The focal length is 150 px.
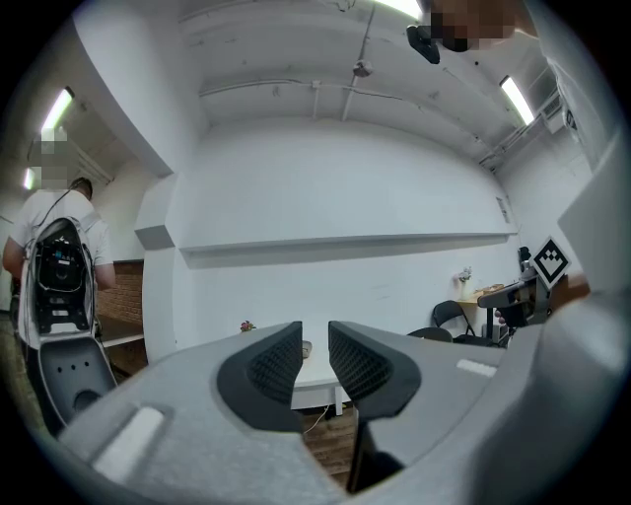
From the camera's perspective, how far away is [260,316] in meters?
1.090

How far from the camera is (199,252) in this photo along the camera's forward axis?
1154 millimetres

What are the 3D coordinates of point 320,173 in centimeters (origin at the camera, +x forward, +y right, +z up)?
(128.6, 5.2, 71.9)

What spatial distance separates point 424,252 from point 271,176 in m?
1.720

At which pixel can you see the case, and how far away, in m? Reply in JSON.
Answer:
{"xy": [307, 348], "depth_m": 0.752}

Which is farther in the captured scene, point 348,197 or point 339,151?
point 339,151

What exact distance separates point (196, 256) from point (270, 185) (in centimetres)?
92.8

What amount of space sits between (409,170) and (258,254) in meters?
1.882

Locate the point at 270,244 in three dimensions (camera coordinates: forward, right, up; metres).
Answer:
(1.157, -0.356, 0.052)

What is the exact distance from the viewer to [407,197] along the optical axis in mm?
1329

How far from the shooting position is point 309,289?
1185 mm

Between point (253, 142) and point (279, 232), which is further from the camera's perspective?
point (253, 142)

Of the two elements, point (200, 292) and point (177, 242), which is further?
point (200, 292)

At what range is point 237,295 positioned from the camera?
1109 mm

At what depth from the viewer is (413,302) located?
1.247 m

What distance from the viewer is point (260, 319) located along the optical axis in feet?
3.556

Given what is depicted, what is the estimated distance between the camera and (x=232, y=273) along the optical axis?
3.767 feet

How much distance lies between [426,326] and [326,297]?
109.3 centimetres
